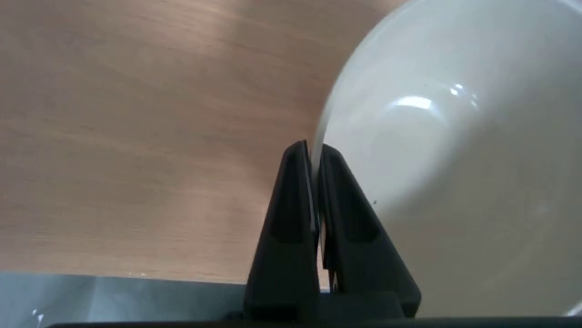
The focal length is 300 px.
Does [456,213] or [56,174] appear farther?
[456,213]

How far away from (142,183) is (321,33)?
0.12 m

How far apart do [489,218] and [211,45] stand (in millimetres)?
167

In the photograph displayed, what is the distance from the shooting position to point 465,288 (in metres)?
0.14

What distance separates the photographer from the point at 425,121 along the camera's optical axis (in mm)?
156

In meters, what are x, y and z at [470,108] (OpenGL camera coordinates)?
(0.095, 0.031, -0.154)

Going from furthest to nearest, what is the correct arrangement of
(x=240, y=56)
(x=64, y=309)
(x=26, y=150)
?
(x=64, y=309) > (x=240, y=56) > (x=26, y=150)

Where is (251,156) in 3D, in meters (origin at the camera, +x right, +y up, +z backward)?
(-0.018, 0.006, -0.138)

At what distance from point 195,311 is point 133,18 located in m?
0.89

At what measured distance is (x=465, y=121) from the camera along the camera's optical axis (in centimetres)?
15.7

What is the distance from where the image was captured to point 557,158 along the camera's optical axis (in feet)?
0.46

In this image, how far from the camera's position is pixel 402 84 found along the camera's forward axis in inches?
5.67

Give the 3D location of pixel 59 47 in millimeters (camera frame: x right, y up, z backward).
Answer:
(-93, 49, -119)

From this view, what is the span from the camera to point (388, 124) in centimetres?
15.2

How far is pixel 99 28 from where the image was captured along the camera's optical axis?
12.5cm

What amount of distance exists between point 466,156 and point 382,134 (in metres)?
0.05

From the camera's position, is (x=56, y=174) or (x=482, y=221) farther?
(x=482, y=221)

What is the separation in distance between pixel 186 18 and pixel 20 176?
0.308ft

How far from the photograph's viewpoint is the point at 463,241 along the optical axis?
154mm

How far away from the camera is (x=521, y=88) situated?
141 mm

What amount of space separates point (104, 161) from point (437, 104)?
0.16 meters

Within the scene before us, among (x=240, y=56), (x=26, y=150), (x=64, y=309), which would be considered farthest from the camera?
(x=64, y=309)
